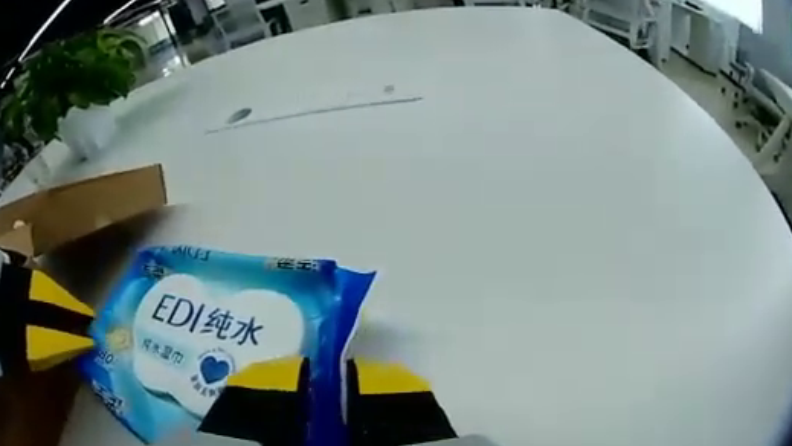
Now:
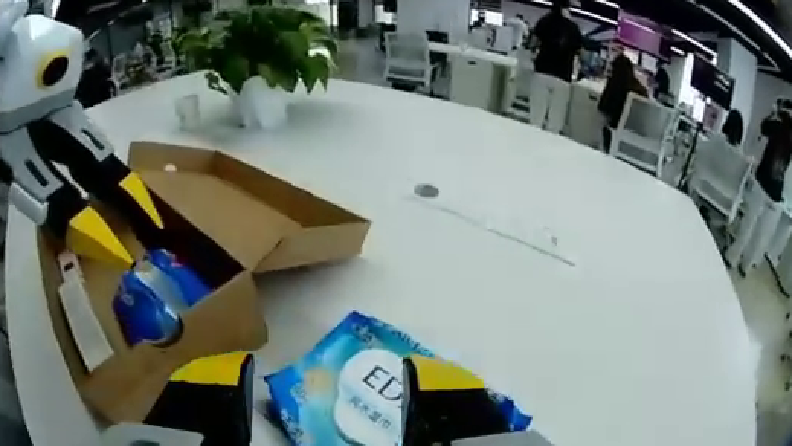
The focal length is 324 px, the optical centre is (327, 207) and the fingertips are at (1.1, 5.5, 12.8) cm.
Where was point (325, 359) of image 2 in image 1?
[118, 312]
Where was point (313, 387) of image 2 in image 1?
[116, 346]
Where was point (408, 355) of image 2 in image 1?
[196, 270]
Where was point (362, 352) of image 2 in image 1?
[152, 288]
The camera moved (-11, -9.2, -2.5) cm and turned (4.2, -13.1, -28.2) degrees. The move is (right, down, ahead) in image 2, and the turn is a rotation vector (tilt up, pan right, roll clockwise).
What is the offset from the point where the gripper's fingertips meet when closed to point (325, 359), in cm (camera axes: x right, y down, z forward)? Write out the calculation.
In image 1: (118, 312)
Lens distortion: too large to triangulate
Depth ≈ 21.6 cm
Right of the camera ≈ -0.1 cm
Down from the camera ≈ 11.0 cm
From the fingertips = (right, down, depth) - fingertips = (-0.1, 11.0, 21.6) - (1.1, 5.5, 12.8) = (-1.2, 5.5, 8.8) cm
If I closed now, would that point be between the fingertips? no
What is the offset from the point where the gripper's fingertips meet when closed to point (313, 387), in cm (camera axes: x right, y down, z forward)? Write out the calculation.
In image 1: (116, 346)
Lens distortion: too large to triangulate
Depth ≈ 20.1 cm
Right of the camera ≈ -1.0 cm
Down from the camera ≈ 12.6 cm
From the fingertips = (right, down, depth) - fingertips = (-1.0, 12.6, 20.1) - (1.1, 5.5, 12.8) = (-2.1, 7.1, 7.3) cm
If I closed now, would that point be between the fingertips? no
